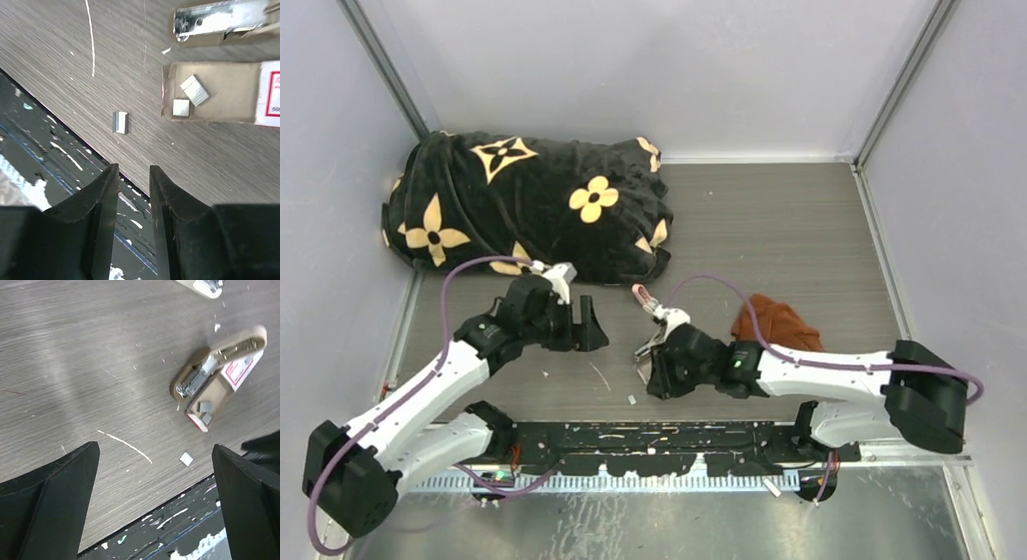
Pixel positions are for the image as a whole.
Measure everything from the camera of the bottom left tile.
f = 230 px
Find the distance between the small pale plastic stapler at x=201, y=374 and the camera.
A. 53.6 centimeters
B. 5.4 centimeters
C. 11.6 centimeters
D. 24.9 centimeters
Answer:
D.
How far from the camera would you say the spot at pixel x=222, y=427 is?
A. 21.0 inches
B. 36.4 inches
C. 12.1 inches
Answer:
C.
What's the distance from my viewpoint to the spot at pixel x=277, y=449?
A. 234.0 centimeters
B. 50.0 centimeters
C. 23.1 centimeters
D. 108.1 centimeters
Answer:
C.
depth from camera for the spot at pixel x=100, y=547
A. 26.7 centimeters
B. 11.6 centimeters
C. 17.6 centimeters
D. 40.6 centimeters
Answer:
A.
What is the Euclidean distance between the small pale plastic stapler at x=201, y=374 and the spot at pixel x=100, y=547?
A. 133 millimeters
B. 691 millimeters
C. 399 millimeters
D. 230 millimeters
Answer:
D.
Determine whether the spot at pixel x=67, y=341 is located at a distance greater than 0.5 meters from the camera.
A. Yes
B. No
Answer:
B.
